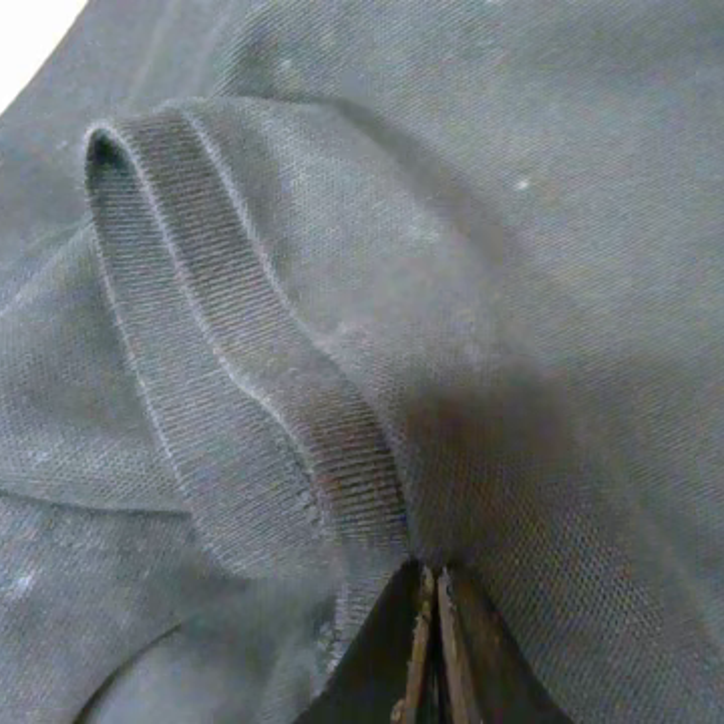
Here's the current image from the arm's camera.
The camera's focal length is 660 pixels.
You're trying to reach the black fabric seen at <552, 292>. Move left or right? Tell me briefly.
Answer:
Measured against the claw, the black fabric seen at <552, 292> lies right.
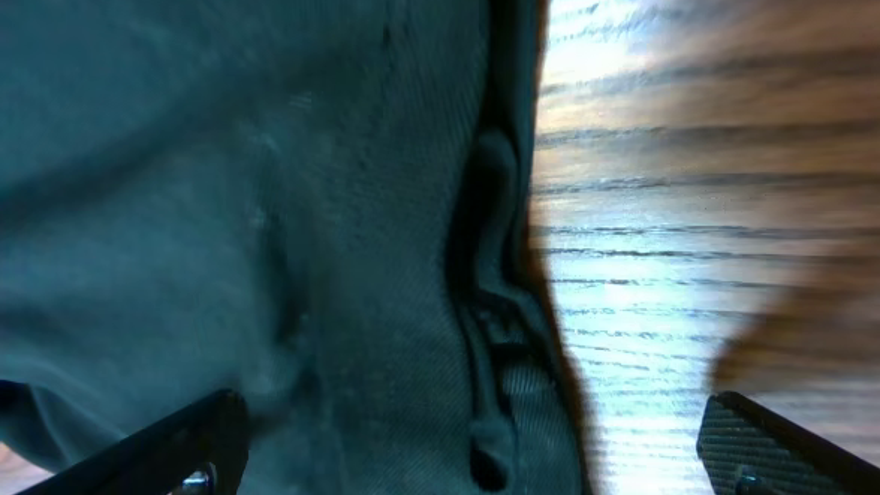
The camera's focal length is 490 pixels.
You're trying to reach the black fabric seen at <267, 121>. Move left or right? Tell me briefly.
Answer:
Measured against the claw, the black fabric seen at <267, 121> lies left.
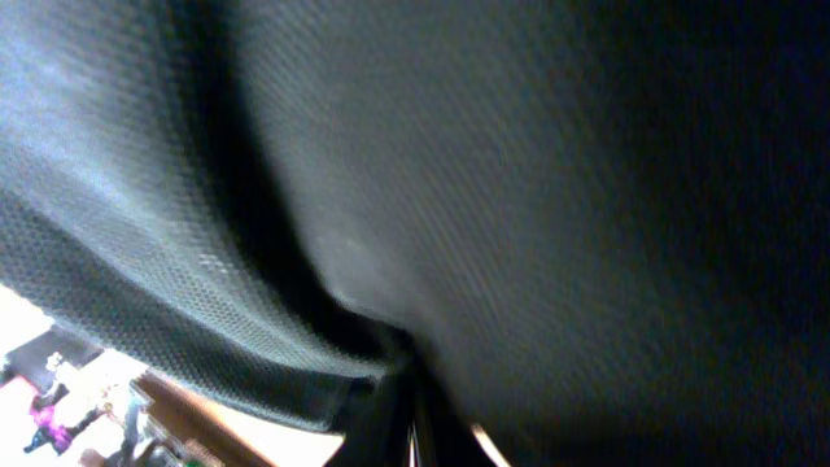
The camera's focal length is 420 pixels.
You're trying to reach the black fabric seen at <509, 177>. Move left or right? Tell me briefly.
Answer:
Measured against the claw, the black fabric seen at <509, 177> lies right.
